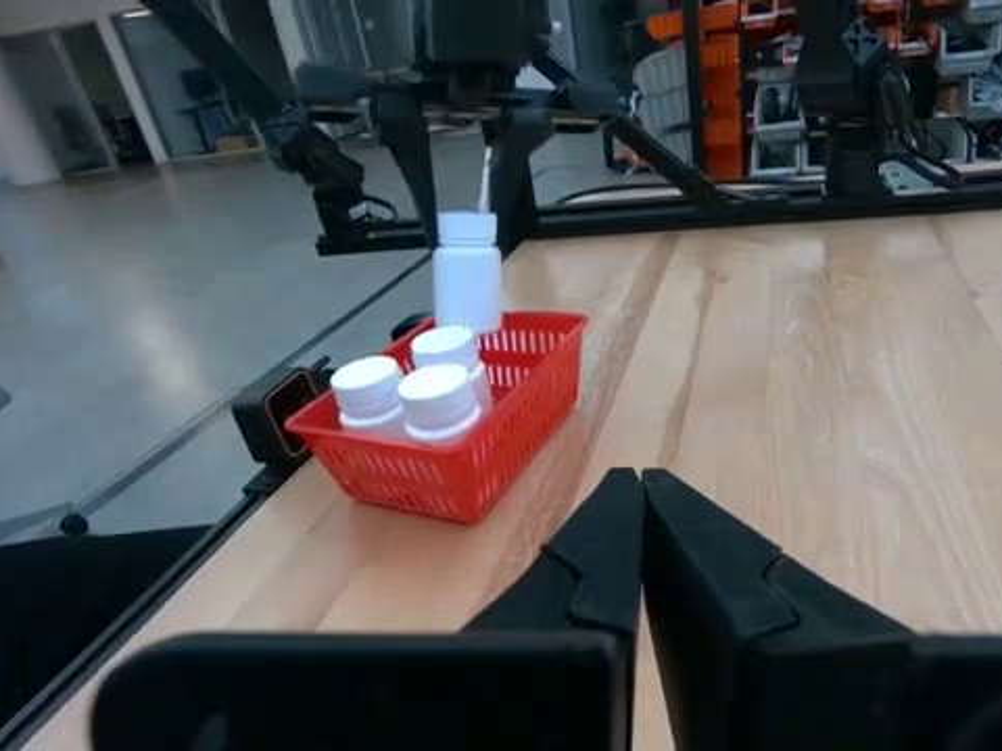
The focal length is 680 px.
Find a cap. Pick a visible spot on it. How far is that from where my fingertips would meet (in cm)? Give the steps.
Where the fingertips would meet: at (633, 493), depth ~ 10.9 cm
Cap: at (437, 395), depth ~ 32.9 cm
Ahead = object depth - fingertip depth = 32.9 - 10.9 = 22.0 cm
Right of the fingertips ~ -7.4 cm
Down from the fingertips ~ -1.0 cm
Straight-line distance = sqrt(ahead**2 + right**2 + down**2) = sqrt(22.0**2 + (-7.4)**2 + (-1.0)**2) = 23.2 cm
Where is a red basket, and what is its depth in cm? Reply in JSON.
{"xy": [433, 480], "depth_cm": 33.2}
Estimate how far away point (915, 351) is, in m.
0.429
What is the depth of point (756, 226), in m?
0.691
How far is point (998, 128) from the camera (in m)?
2.076
